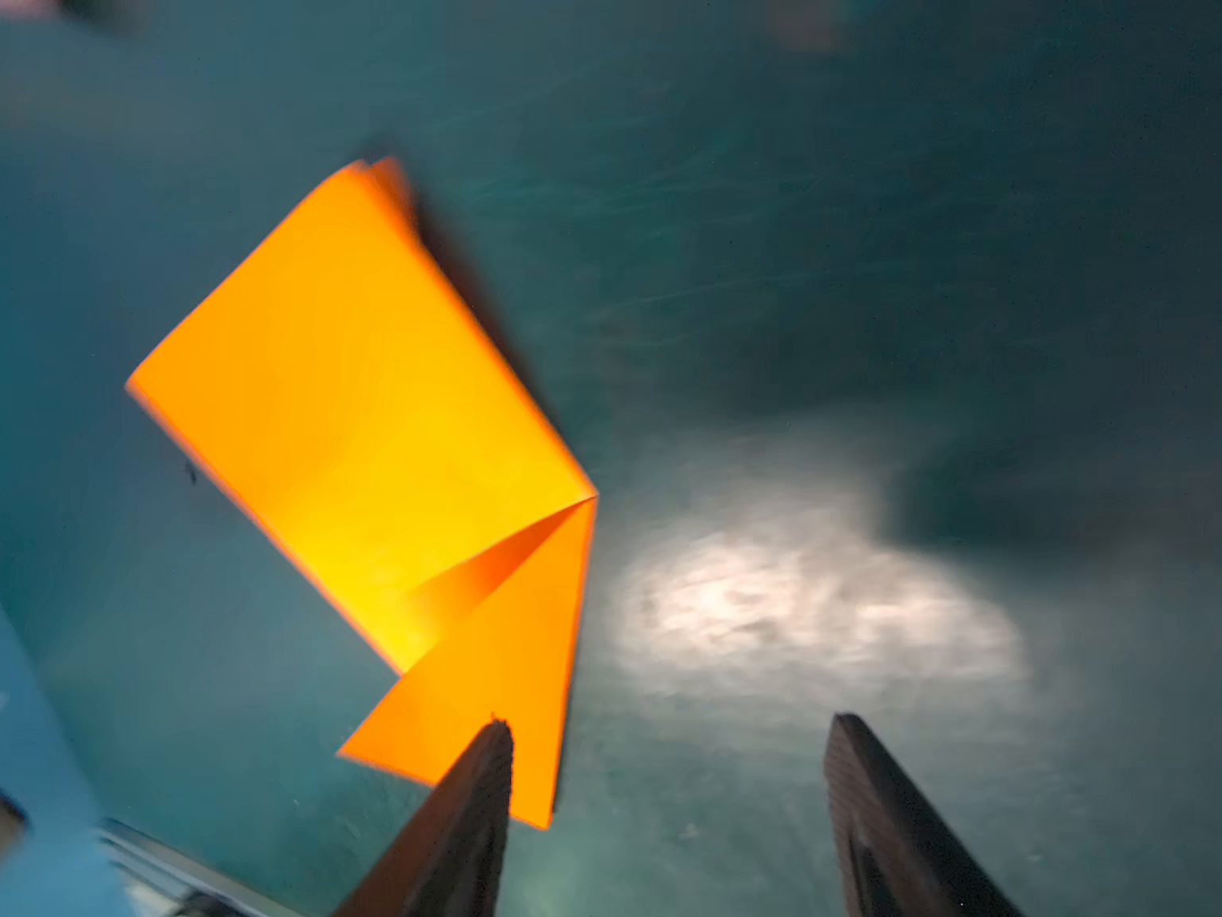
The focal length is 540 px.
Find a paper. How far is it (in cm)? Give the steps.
Pixel: (365, 432)
Endpoints: (253, 252), (559, 775)
Size in pixels = sqrt((559 - 253)^2 + (775 - 252)^2) = 606 px
True size: about 18.2 cm
Distance = focal length * true size / size in pixels = 540 * 18.2 / 606 = 16.2 cm
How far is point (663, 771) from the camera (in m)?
0.171
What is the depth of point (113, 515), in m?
0.324
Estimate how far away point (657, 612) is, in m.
0.154
